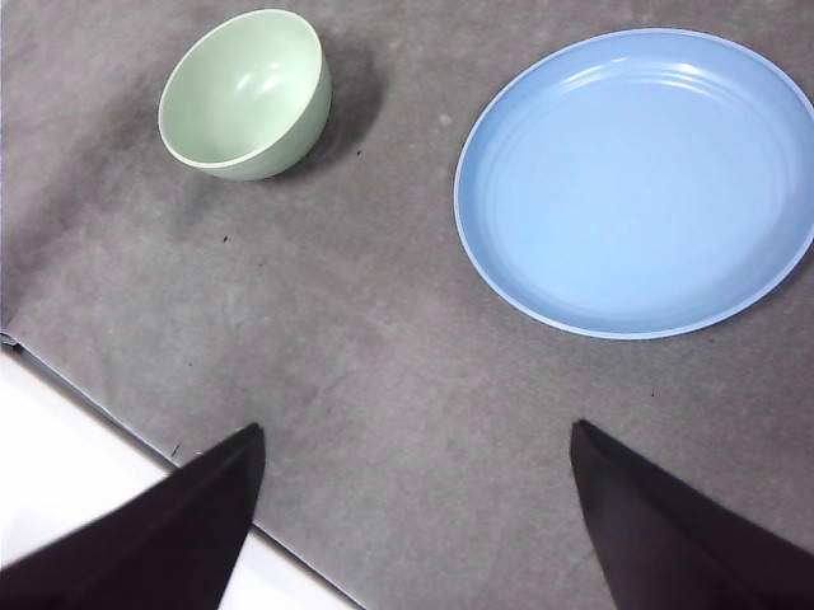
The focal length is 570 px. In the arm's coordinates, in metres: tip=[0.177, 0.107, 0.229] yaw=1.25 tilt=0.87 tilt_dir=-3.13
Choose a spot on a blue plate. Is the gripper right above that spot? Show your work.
Blue plate: at (634, 178)
Spot straight below the gripper: (559, 517)
Gap right in the picture ≈ 0.064 m
Gap up in the picture ≈ 0.191 m
Picture right, in the arm's axes = (cos(yaw), sin(yaw)) = (cos(1.25), sin(1.25)) = (0.315, 0.949)
Picture up, in the arm's axes = (-sin(yaw), cos(yaw)) = (-0.949, 0.315)
Move = gap right × picture right + gap up × picture up = 0.064 × (0.315, 0.949) + 0.191 × (-0.949, 0.315) = (-0.161, 0.121) m
Target = tip + move = (0.177, 0.107) + (-0.161, 0.121) = (0.016, 0.228) m
Distance to move = √((-0.161)² + 0.121²) = 0.201 m
Lined up (within 0.02 m)? 0.201 ≥ 0.02, so no
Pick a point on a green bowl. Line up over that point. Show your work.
Green bowl: at (244, 104)
Spot straight below the gripper: (559, 517)
Gap right in the picture ≈ -0.215 m
Gap up in the picture ≈ 0.315 m
Picture right, in the arm's axes = (cos(yaw), sin(yaw)) = (cos(1.25), sin(1.25)) = (0.315, 0.949)
Picture up, in the arm's axes = (-sin(yaw), cos(yaw)) = (-0.949, 0.315)
Move = gap right × picture right + gap up × picture up = -0.215 × (0.315, 0.949) + 0.315 × (-0.949, 0.315) = (-0.367, -0.105) m
Target = tip + move = (0.177, 0.107) + (-0.367, -0.105) = (-0.190, 0.002) m
Distance to move = √((-0.367)² + (-0.105)²) = 0.382 m
Lined up to begin with (within 0.02 m)? 0.382 ≥ 0.02, so no
